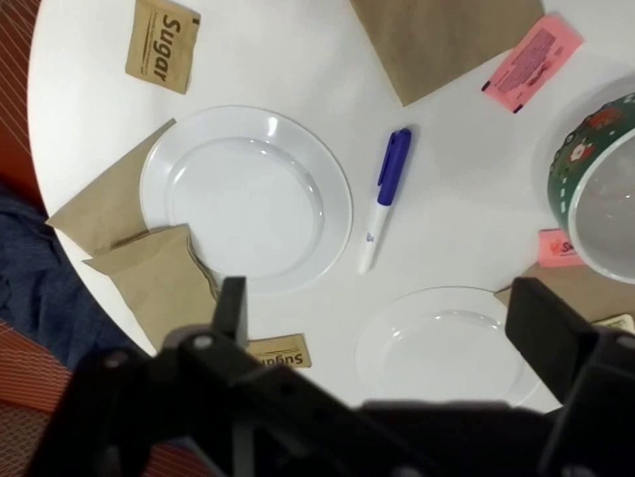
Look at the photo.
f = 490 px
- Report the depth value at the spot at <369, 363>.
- 514 mm
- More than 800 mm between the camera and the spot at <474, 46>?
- No
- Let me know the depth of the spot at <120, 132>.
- 400 mm
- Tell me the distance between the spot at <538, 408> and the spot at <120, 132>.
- 497 mm
